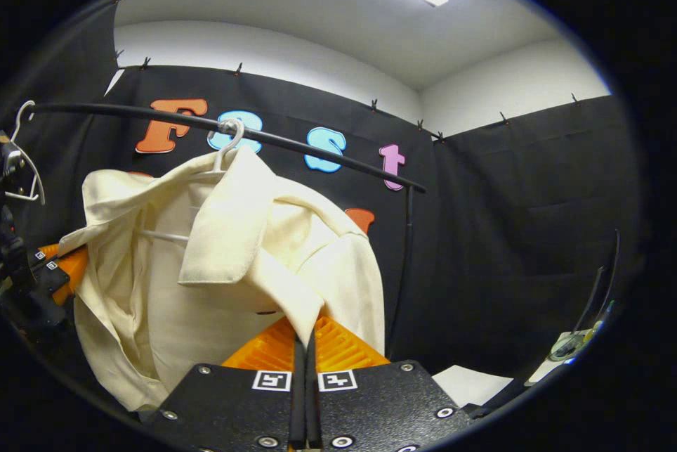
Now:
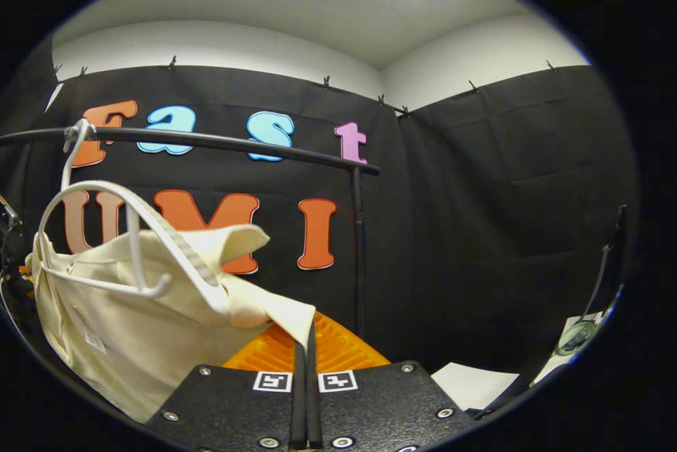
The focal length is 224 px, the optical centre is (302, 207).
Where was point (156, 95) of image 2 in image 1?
[224, 98]
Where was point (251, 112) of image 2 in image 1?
[311, 126]
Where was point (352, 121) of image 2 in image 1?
[394, 143]
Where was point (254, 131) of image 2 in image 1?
[313, 144]
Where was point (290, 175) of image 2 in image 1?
[338, 187]
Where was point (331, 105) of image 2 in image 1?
[377, 126]
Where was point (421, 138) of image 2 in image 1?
[452, 163]
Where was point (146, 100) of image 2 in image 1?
[215, 101]
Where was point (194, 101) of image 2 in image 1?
[260, 109]
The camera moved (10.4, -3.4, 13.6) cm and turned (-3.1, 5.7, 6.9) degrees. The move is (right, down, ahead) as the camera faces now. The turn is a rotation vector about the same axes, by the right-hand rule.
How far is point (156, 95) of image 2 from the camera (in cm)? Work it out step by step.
Same point in image 1: (224, 98)
Lens distortion: too large to triangulate
Depth ≈ 70.4 cm
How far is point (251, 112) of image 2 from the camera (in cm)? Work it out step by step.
Same point in image 1: (311, 126)
Lens distortion: too large to triangulate
Depth ≈ 87.8 cm
